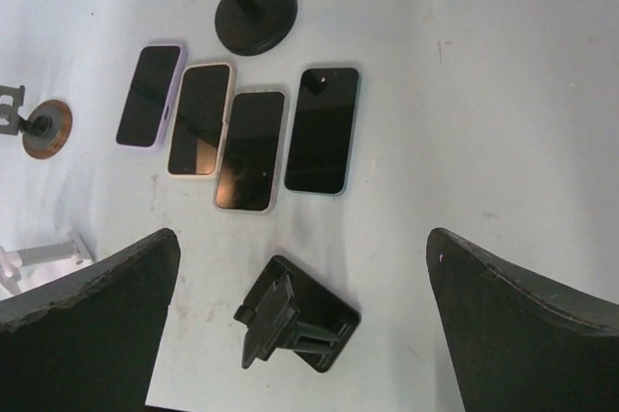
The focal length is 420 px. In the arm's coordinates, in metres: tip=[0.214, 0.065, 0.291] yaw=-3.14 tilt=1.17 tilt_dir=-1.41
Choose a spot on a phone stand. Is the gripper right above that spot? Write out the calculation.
Phone stand: at (282, 300)
Spot straight below the gripper: (405, 274)
Offset right in the image ~ -0.083 m
Offset up in the image ~ -0.024 m
Image right, in the arm's axes = (cos(yaw), sin(yaw)) = (cos(-3.14), sin(-3.14)) = (-1.000, -0.002)
Image up, in the arm's axes = (-sin(yaw), cos(yaw)) = (0.002, -1.000)
Move = offset right * image right + offset up * image up = -0.083 * (-1.000, -0.002) + (-0.024) * (0.002, -1.000) = (0.083, 0.024) m
Target = tip + move = (0.214, 0.065) + (0.083, 0.024) = (0.297, 0.089) m
Distance to move = sqrt(0.083**2 + 0.024**2) = 0.086 m
Lined up (within 0.02 m)? 0.086 >= 0.02, so no
